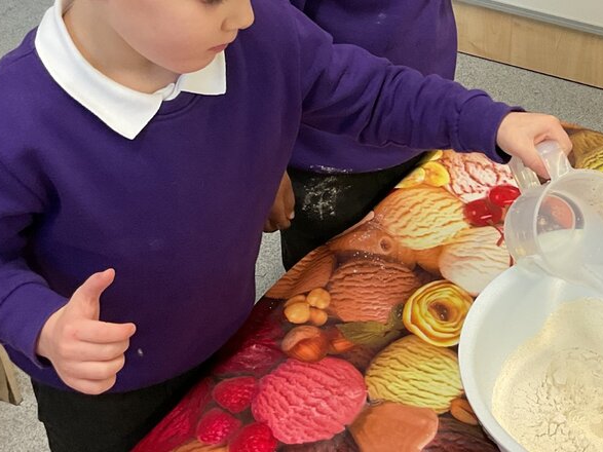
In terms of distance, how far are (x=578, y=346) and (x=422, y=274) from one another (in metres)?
0.13

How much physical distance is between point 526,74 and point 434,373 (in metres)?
1.46

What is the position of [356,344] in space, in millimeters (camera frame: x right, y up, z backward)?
(42, -89, -636)

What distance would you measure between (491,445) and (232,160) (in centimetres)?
26

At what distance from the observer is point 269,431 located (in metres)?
0.57

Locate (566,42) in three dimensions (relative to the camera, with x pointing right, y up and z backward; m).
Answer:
(0.58, 0.40, -1.85)

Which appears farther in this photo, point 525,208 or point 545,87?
point 545,87

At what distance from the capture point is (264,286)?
1.41 meters

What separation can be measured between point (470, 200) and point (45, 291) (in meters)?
0.40

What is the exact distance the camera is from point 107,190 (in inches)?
21.5

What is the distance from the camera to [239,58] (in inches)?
23.7

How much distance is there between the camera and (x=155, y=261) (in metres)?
0.59

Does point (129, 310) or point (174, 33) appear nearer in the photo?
point (174, 33)

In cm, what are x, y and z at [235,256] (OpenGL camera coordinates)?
(-5, -2, -65)

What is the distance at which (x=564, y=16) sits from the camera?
5.94ft

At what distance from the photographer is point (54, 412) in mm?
720

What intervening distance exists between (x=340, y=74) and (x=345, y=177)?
0.23 metres

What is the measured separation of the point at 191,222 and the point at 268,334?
0.39 ft

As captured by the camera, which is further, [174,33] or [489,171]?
[489,171]

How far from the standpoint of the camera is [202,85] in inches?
22.4

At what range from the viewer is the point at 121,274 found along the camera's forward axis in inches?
23.2

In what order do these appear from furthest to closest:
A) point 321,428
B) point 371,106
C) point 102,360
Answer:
point 371,106 > point 321,428 > point 102,360

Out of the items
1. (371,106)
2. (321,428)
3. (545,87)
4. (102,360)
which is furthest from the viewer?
(545,87)
